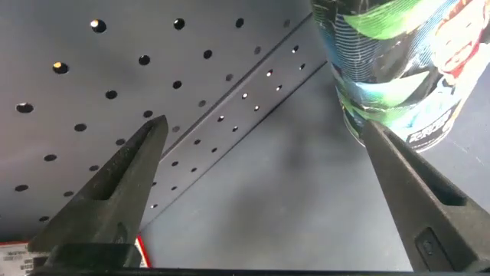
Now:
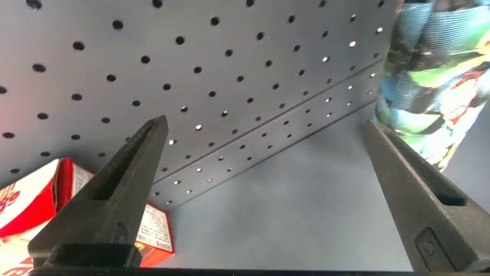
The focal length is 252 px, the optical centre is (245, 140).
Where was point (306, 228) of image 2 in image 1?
[300, 225]
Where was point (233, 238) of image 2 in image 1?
[216, 253]
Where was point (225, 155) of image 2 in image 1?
[178, 157]
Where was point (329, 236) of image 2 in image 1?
[330, 230]
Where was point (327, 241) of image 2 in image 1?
[328, 237]
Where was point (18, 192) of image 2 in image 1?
out of view
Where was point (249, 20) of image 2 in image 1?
out of view
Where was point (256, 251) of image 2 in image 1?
[246, 264]
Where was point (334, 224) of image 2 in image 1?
[334, 213]
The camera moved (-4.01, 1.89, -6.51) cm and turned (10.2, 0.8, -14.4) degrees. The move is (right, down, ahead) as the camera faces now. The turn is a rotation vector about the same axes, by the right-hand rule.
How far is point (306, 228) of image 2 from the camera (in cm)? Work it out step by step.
In image 1: (300, 225)
Lens distortion: small
Without the rotation = (300, 225) rotated by (-10.2, -0.8, 14.4) degrees = (270, 290)
Parallax in y = 290 - 228 = 62 px
Pixels from centre = 290 - 140 = 150 px
Depth = (focal length × move down - pixels from centre × move ahead) / parallax = (252 × 1.89 - 150 × (-6.51)) / 62 = (476.28 - (-976.5)) / 62 = 1452.78 / 62 = 23.4 cm
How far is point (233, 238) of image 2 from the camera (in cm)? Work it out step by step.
In image 1: (216, 253)
Lens distortion: small
Without the rotation = (216, 253) rotated by (-10.2, -0.8, 14.4) degrees = (173, 299)
Parallax in y = 299 - 238 = 61 px
Pixels from centre = 299 - 140 = 159 px
Depth = (focal length × move down - pixels from centre × move ahead) / parallax = (252 × 1.89 - 159 × (-6.51)) / 61 = (476.28 - (-1035.09)) / 61 = 1511.37 / 61 = 24.8 cm
